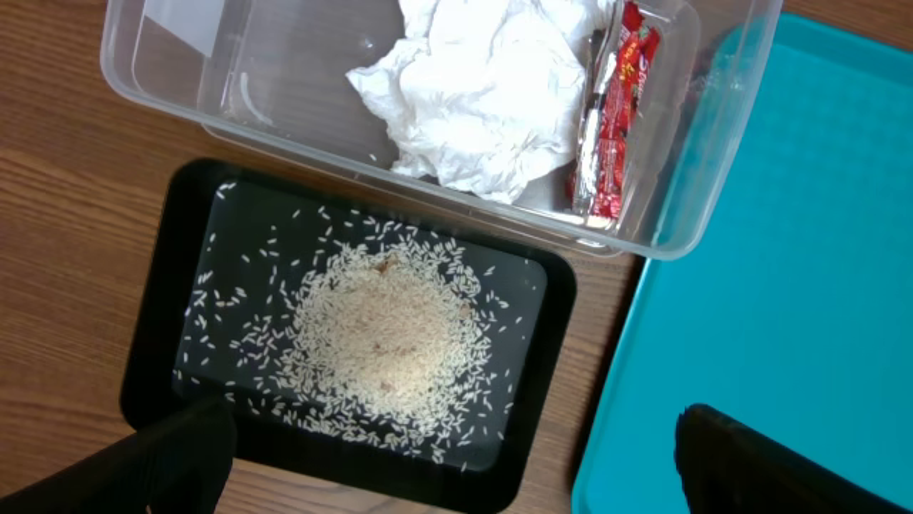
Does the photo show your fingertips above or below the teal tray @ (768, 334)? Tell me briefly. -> The fingertips appear below the teal tray @ (768, 334) in the photo.
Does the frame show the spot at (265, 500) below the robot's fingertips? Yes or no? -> Yes.
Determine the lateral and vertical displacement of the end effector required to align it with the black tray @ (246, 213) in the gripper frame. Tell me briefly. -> You'd move 5.9 inches left and 1.7 inches down.
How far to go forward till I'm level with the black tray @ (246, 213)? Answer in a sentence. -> The remaining forward travel before the fingers are even with the black tray @ (246, 213) is 9.4 inches.
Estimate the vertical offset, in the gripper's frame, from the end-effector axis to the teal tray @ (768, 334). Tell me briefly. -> It's 5.2 inches down.
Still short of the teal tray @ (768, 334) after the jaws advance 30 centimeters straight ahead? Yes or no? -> no
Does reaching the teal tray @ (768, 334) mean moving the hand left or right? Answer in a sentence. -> To bring the tool in line with the teal tray @ (768, 334), nudge it right.
